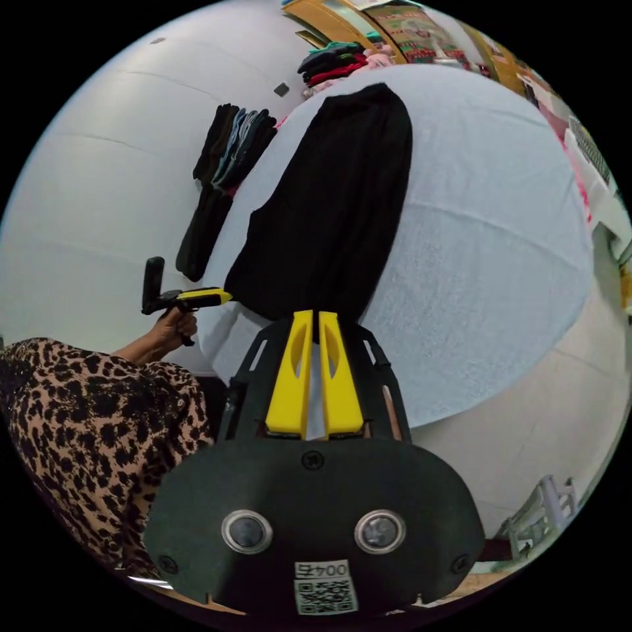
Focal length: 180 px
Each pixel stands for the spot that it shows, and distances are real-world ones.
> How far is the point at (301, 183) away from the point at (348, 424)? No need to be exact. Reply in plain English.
0.35 m or so.
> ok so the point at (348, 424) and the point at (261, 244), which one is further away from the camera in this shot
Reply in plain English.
Farther: the point at (261, 244)
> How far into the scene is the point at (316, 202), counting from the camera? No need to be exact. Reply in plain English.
About 0.24 m from the camera.
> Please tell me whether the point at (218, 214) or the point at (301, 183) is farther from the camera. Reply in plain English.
The point at (218, 214).
